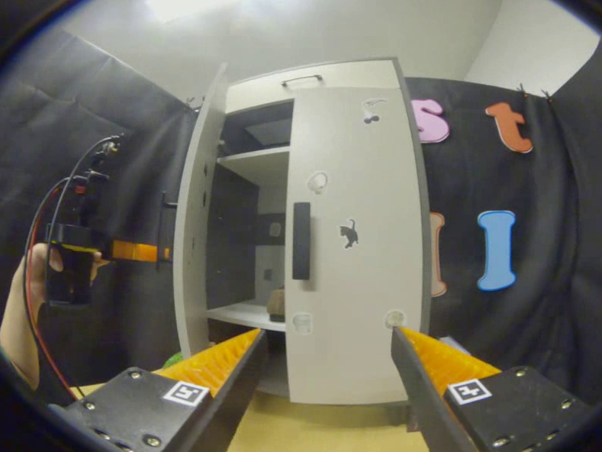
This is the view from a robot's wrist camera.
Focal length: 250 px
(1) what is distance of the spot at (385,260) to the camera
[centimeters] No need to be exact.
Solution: 42 cm
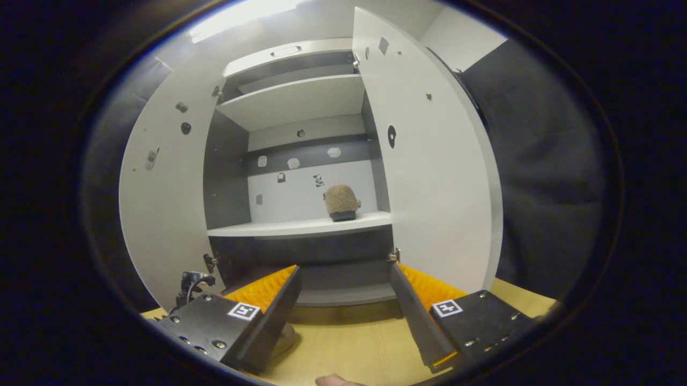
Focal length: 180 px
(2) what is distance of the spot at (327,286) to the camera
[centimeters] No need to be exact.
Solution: 39 cm
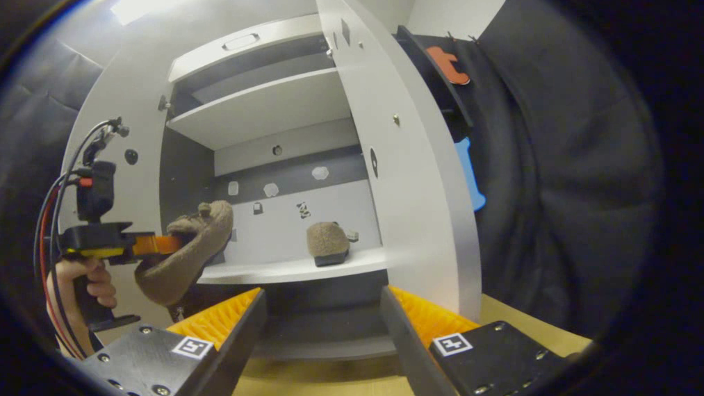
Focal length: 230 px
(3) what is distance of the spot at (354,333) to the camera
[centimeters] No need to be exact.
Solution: 39 cm
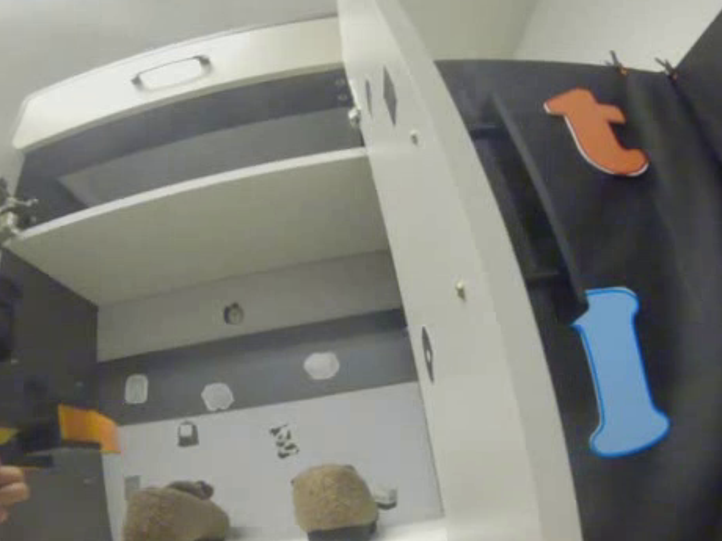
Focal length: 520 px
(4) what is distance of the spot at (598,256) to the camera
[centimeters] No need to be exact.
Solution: 83 cm
